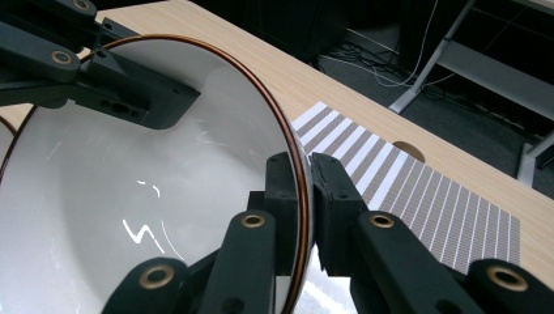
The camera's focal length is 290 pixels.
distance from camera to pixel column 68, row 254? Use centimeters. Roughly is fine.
It's 11 centimeters away.
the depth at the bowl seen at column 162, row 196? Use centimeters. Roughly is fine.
I'd say 13 centimeters.
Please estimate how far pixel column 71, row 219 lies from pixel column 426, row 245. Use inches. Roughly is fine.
Looks like 12 inches.
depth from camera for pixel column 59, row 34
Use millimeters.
About 108 millimeters from the camera.
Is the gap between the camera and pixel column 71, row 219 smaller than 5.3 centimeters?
No.
